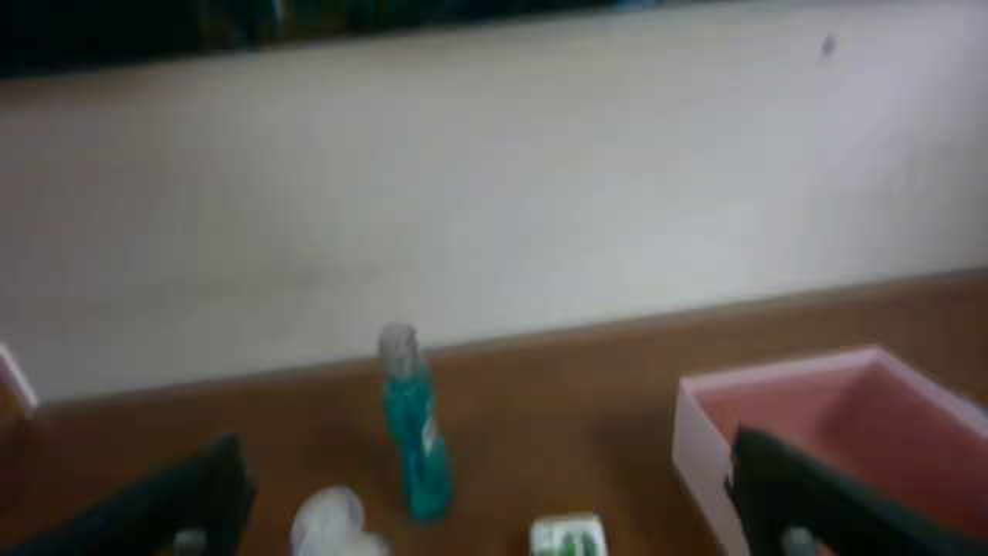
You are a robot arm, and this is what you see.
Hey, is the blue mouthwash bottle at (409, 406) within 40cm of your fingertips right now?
yes
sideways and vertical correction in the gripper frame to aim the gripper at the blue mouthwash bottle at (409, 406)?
left: 6.8cm / down: 19.2cm
